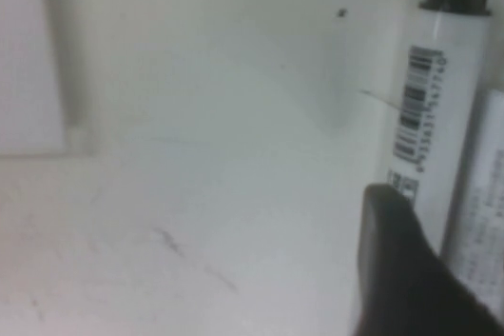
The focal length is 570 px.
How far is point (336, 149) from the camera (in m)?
0.137
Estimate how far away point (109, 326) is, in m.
0.150
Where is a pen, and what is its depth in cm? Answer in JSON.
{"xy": [430, 93], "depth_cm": 12.8}
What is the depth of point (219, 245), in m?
0.144
